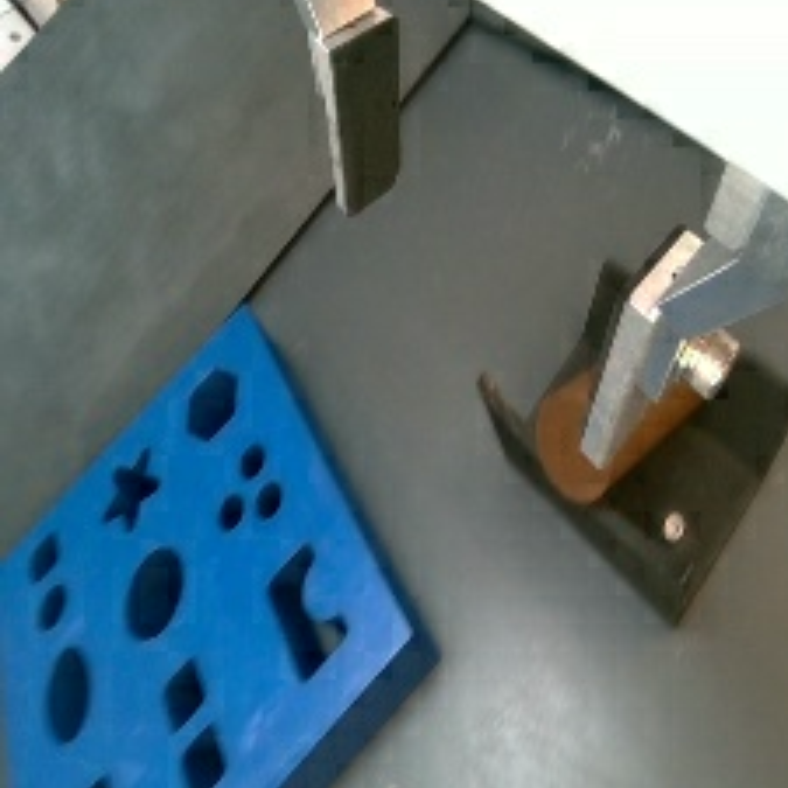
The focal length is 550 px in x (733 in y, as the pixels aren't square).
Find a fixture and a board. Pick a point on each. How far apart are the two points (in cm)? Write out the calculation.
Fixture: at (677, 478), depth: about 30.1 cm
Board: at (204, 600), depth: about 31.8 cm
Offset in the image plane: about 27.4 cm
Depth offset = 31.8 - 30.1 = 1.7 cm
Straight-line distance = sqrt(offset in the image plane^2 + depth offset^2) = sqrt(27.4^2 + 1.7^2) = 27.5 cm
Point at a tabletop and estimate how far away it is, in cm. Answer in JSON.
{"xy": [488, 618], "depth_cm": 31.4}
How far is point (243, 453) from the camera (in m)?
0.348
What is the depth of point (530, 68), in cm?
46.4
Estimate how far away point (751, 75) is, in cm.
6.4
